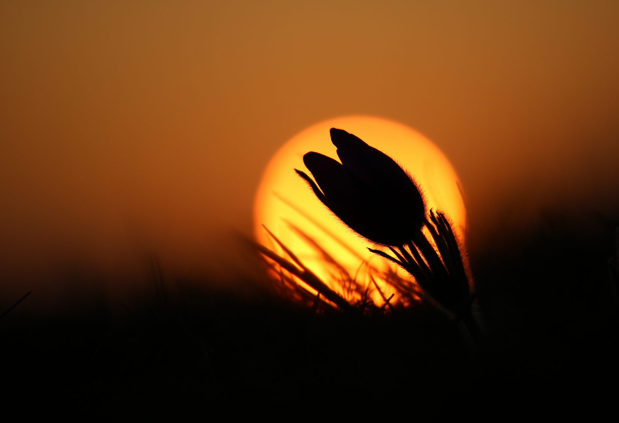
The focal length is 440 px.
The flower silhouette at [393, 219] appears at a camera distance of 140mm.
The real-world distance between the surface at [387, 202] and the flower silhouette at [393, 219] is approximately 6mm.
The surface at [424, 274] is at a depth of 135mm.
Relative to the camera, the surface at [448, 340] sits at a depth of 126mm.
